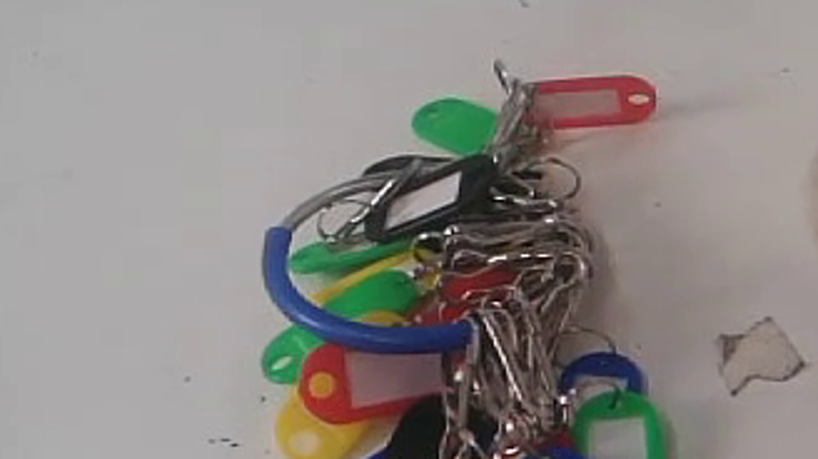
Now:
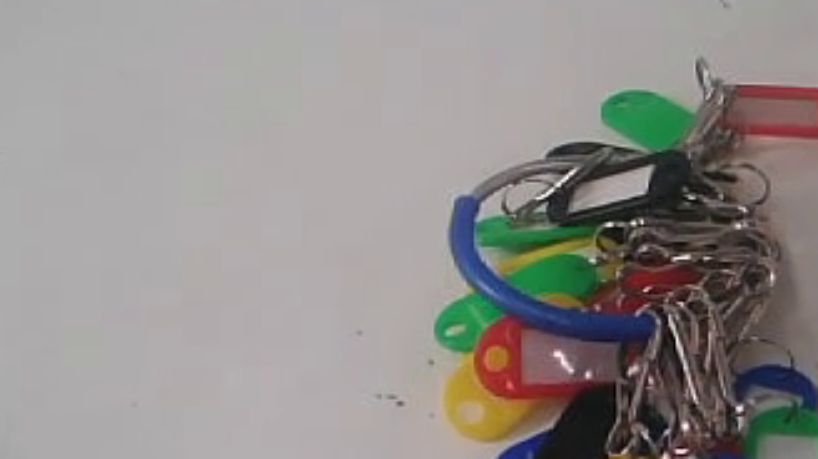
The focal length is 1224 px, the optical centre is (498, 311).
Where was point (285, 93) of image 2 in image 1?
[93, 145]
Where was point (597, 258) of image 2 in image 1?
[415, 270]
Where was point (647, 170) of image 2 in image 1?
[455, 177]
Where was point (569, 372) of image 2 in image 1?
[396, 389]
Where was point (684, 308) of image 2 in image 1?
[500, 309]
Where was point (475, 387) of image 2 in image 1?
[305, 418]
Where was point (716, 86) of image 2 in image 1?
[516, 85]
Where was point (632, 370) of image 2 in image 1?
[456, 378]
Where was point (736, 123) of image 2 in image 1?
[542, 119]
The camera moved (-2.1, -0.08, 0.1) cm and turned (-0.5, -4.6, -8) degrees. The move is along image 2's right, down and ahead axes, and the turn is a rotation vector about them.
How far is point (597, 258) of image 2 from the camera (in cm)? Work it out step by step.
Same point in image 1: (415, 270)
Lens distortion: small
With the camera's turn undone = (415, 270) rotated by (0.5, 4.6, 8) degrees = (520, 255)
Disparity in x = 520 - 597 = -77 px
Pixels from centre = 520 - 498 = 22 px
Depth = (focal length * move right - pixels from centre * move ahead) / disparity = (1224 * (-2.1) - 22 * 0.1) / (-77) = (-2570.4 - 2.2) / (-77) = -2572.6 / (-77) = 33.4 cm
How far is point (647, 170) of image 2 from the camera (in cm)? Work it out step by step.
Same point in image 1: (455, 177)
Lens distortion: small
With the camera's turn undone = (455, 177) rotated by (0.5, 4.6, 8) degrees = (573, 168)
Disparity in x = 573 - 647 = -74 px
Pixels from centre = 573 - 498 = 75 px
Depth = (focal length * move right - pixels from centre * move ahead) / disparity = (1224 * (-2.1) - 75 * 0.1) / (-74) = (-2570.4 - 7.5) / (-74) = -2577.9 / (-74) = 34.8 cm
